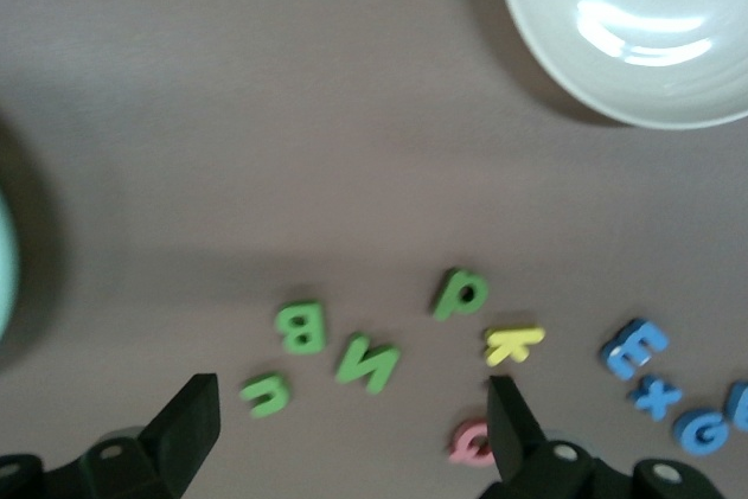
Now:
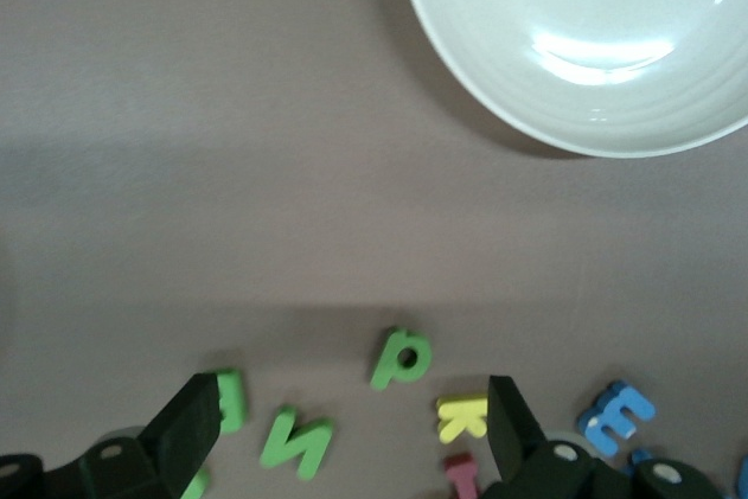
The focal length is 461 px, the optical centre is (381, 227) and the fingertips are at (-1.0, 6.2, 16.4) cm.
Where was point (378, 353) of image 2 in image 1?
[442, 290]
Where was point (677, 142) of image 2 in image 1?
[714, 117]
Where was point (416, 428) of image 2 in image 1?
[469, 353]
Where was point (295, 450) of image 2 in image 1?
[366, 370]
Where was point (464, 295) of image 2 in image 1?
[516, 242]
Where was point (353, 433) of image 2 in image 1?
[416, 356]
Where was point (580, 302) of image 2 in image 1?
[613, 251]
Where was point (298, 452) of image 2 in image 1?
[368, 371]
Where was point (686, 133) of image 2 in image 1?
[721, 109]
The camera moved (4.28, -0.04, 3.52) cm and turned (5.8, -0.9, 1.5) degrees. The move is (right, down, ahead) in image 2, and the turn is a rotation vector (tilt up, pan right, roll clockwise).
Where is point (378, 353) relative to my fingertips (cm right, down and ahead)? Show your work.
In image 1: (442, 290)
Lens distortion: small
Without the rotation = (442, 290) rotated by (-5.8, 0.9, -1.5) degrees = (453, 337)
Shift in x = 453 − 378 = 75 px
Pixels from centre = 453 − 381 = 72 px
Depth = (focal length × move right − pixels from centre × move ahead) / shift = (461 × 4.28 − 72 × 3.52) / 75 = (1973.08 − 253.44) / 75 = 1719.64 / 75 = 22.9 cm
Right of the camera = (x − centre x) × depth / focal length = (378 − 381) × 22.9 / 461 = -0.1 cm
Down from the camera = (y − centre y) × depth / focal length = (353 − 227) × 22.9 / 461 = 6.3 cm
Offset = (right, down, depth) − fingertips = (-0.1, 6.3, 22.9) − (-1.0, 6.2, 16.4) = (0.9, 0.1, 6.5) cm
Would closing now pinch that exact spot? no
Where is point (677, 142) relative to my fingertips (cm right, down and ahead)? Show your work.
In image 1: (714, 117)
Lens distortion: small
Without the rotation = (714, 117) rotated by (-5.8, 0.9, -1.5) degrees = (716, 156)
Shift in x = 716 − 677 = 39 px
Pixels from centre = 716 − 381 = 335 px
Depth = (focal length × move right − pixels from centre × move ahead) / shift = (461 × 4.28 − 335 × 3.52) / 39 = (1973.08 − 1179.2) / 39 = 793.88 / 39 = 20.4 cm
Right of the camera ≈ 13.3 cm
Down from the camera ≈ -3.8 cm
Offset = (right, down, depth) − fingertips = (13.3, -3.8, 20.4) − (-1.0, 6.2, 16.4) = (14.3, -10.0, 4.0) cm
Would closing now pinch that exact spot? no
